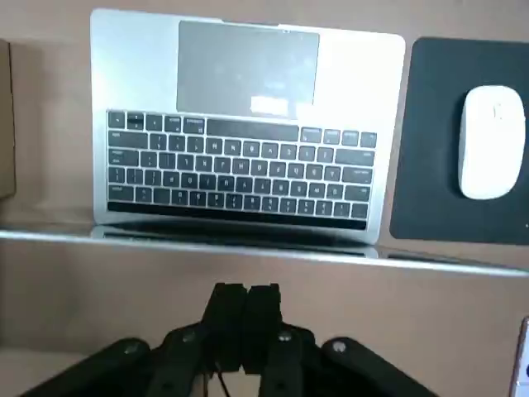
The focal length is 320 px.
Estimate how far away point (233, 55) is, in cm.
31.2
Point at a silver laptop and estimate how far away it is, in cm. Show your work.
Pixel: (235, 123)
Edges: (93, 116), (392, 139)
Span in the image = sqrt((392 - 93)^2 + (139 - 116)^2) = 300 px
Real span: about 30.5 cm
Depth = focal length * real span / span in the image = 320 * 30.5 / 300 = 32.5 cm
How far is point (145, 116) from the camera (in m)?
0.32
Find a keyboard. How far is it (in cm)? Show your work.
Pixel: (175, 165)
Edges: (108, 159), (372, 180)
Span in the image = sqrt((372 - 108)^2 + (180 - 159)^2) = 265 px
Real span: about 27.6 cm
Depth = focal length * real span / span in the image = 320 * 27.6 / 265 = 33.3 cm
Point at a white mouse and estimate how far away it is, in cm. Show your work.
Pixel: (493, 120)
Edges: (492, 86), (492, 198)
Span in the image = 198 - 86 = 112 px
Real span: about 11.1 cm
Depth = focal length * real span / span in the image = 320 * 11.1 / 112 = 31.7 cm
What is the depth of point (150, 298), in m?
0.36
